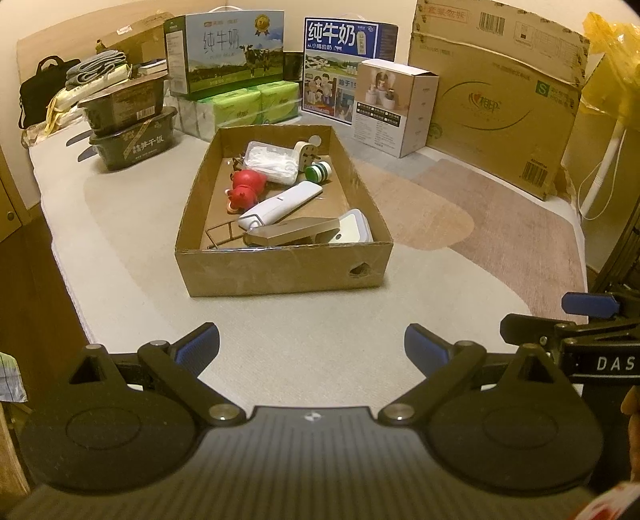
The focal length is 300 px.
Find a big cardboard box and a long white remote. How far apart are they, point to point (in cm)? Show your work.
Big cardboard box: at (234, 269), depth: about 27.9 cm
Long white remote: at (279, 206), depth: about 39.5 cm
Gap across the image: about 8.4 cm
Depth gap = 39.5 - 27.9 = 11.6 cm
Straight-line distance = sqrt(gap across the image^2 + depth gap^2) = sqrt(8.4^2 + 11.6^2) = 14.3 cm
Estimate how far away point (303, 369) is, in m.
0.254
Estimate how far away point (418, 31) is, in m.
0.498
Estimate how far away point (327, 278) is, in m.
0.303
